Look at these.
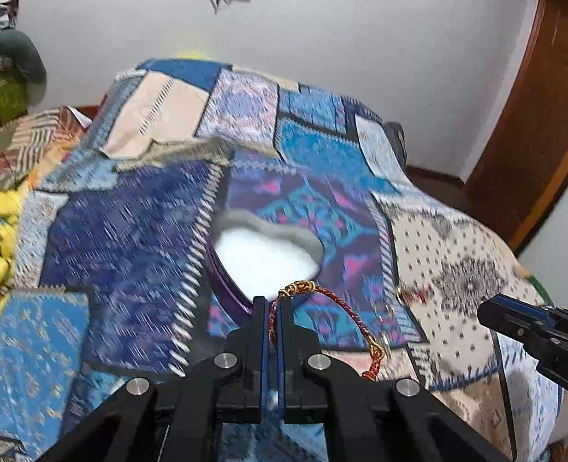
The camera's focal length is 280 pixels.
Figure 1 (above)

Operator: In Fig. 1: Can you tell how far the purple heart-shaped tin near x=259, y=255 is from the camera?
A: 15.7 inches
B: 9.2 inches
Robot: B
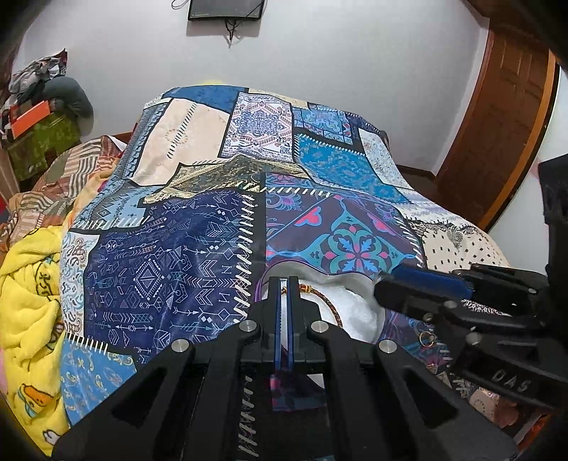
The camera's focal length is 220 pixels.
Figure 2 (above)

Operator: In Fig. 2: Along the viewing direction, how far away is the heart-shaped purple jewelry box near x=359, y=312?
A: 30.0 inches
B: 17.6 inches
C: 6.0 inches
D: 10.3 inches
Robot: C
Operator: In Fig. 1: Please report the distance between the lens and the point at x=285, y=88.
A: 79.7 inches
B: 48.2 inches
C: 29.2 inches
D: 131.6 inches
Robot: C
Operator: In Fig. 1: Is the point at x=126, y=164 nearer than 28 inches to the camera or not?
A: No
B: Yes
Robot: B
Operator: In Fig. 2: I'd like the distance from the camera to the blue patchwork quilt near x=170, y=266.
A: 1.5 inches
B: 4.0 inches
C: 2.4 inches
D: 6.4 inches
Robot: D
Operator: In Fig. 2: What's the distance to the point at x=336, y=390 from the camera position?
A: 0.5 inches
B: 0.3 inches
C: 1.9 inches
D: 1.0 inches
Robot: C
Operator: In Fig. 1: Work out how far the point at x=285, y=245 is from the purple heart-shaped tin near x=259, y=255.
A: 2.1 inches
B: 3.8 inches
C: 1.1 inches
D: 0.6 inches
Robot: C
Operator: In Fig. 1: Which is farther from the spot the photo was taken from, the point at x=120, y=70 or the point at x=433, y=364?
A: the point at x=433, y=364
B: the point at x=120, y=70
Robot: B
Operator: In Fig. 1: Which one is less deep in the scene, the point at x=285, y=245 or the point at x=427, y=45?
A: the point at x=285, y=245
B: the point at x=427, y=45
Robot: A
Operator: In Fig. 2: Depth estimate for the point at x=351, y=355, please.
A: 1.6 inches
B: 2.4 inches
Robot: B
